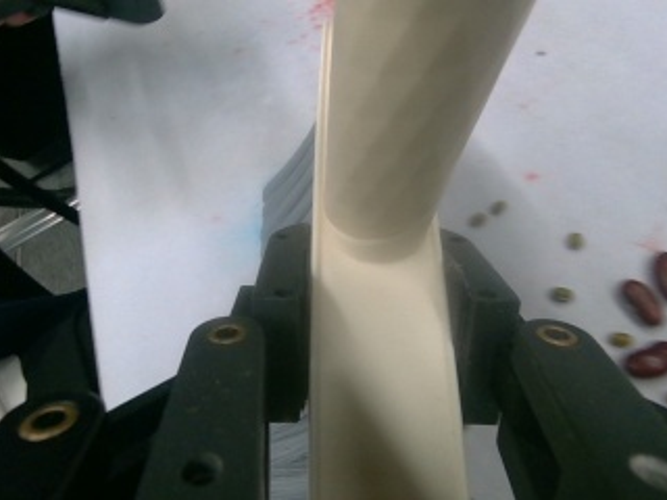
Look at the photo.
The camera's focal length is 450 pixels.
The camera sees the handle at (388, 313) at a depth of 8.6 cm.
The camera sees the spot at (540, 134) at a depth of 17.2 cm.
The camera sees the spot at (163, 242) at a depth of 20.0 cm.
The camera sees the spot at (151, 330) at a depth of 18.1 cm.
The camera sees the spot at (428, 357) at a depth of 8.1 cm.
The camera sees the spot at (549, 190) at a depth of 16.0 cm.
